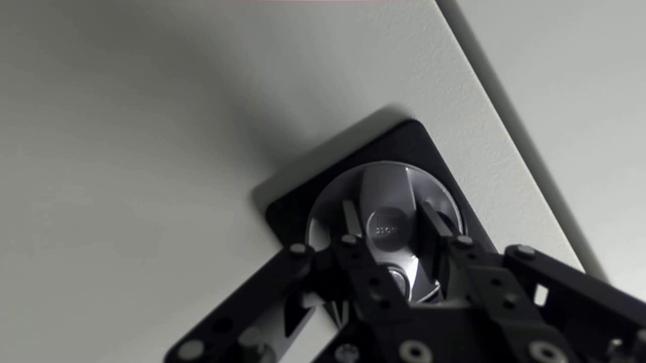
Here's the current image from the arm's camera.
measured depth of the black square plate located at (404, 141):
6.3 inches
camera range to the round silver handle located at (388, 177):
6.2 inches
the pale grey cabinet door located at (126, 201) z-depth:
6.6 inches
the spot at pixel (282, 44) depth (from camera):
6.1 inches
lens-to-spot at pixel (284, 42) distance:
6.1 inches
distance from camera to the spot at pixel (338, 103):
6.3 inches
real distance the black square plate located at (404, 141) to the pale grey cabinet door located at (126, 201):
5.3 inches
